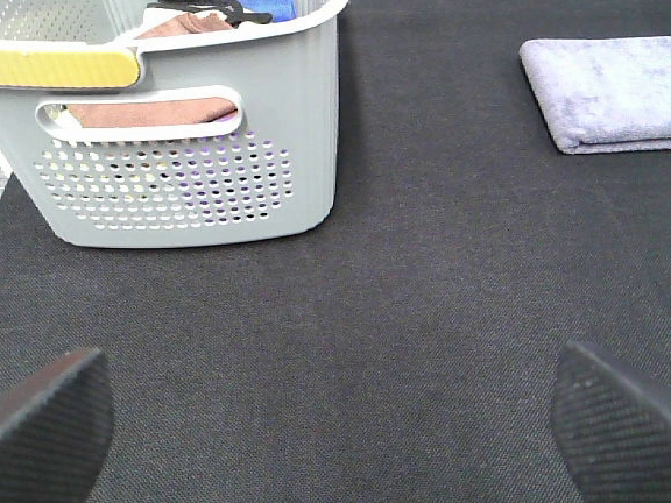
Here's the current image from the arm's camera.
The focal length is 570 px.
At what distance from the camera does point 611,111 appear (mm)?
Somewhere near 498 mm.
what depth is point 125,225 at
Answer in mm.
It's roughly 420 mm from the lens.
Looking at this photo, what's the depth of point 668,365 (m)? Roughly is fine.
0.38 m.
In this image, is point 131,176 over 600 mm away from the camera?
No.
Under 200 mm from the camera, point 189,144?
No.
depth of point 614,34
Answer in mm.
Somewhere near 600 mm.
